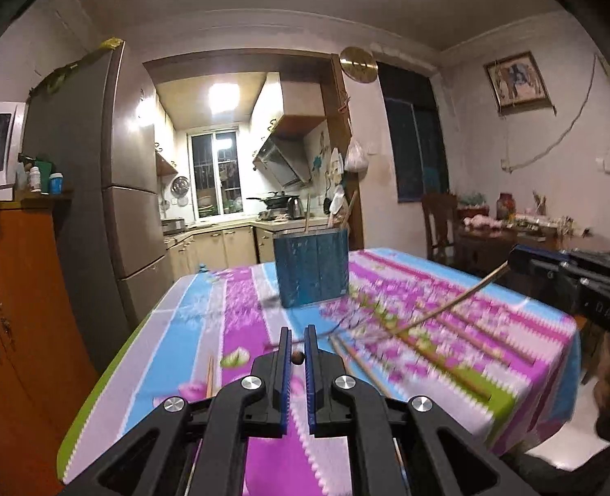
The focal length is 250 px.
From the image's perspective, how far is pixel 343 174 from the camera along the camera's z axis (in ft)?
5.753

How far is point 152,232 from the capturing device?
1.096m

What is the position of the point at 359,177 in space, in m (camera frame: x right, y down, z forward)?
(0.391, -0.508, 1.720)

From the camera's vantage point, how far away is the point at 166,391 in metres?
0.240

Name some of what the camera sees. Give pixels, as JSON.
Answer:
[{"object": "floral tablecloth", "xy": [522, 316]}]

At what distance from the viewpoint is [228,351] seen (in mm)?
336

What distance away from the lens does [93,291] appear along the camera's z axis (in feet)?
2.321

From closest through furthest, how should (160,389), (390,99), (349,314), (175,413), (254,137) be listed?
(175,413)
(160,389)
(349,314)
(390,99)
(254,137)

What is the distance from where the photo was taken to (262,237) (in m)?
2.468

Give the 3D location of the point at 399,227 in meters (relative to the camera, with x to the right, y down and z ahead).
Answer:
(0.749, -0.172, 1.906)

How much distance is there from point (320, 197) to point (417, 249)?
3.346 ft

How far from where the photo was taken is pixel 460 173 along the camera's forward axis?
6.993 ft

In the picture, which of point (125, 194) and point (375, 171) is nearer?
point (125, 194)

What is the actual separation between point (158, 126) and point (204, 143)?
4.287 ft

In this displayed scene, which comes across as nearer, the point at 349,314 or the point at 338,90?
the point at 349,314

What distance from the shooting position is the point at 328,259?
478 mm

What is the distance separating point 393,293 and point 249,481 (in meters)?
0.445

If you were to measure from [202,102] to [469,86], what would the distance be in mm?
2930
